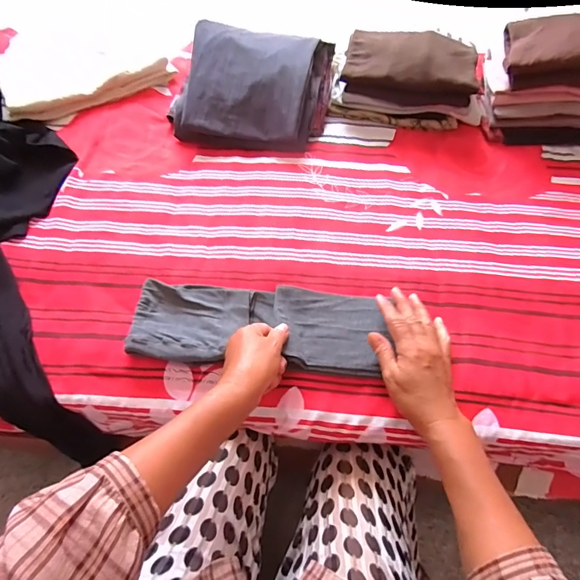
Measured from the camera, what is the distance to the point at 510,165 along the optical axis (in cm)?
69.7

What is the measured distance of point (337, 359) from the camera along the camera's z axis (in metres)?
0.505

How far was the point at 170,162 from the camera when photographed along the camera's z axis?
715 mm

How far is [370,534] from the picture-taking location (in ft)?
1.463

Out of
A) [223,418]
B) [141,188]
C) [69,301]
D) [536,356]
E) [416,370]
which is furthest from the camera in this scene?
[141,188]

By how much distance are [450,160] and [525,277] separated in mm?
261

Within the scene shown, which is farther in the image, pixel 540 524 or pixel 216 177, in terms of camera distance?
pixel 540 524

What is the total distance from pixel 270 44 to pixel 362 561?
0.814 m

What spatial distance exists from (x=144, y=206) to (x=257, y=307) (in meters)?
0.267

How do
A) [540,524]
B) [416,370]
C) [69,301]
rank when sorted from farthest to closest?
[540,524]
[69,301]
[416,370]

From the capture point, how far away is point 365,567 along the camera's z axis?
42.3 cm

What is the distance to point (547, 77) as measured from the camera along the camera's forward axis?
668 mm

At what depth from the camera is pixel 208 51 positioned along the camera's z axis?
738 mm

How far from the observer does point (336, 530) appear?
0.455 m

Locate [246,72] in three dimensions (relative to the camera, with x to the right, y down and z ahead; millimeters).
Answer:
(-77, -385, 713)

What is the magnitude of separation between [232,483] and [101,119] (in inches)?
27.64

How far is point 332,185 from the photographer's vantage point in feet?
2.193

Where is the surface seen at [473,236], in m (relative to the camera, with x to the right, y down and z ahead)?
(0.280, -0.081, 0.613)

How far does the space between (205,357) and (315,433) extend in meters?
0.166

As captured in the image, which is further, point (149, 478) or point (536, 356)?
point (536, 356)

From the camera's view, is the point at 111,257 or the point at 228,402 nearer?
the point at 228,402

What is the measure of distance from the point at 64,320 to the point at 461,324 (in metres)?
0.539

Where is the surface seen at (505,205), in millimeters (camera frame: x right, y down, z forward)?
(348, -137, 649)
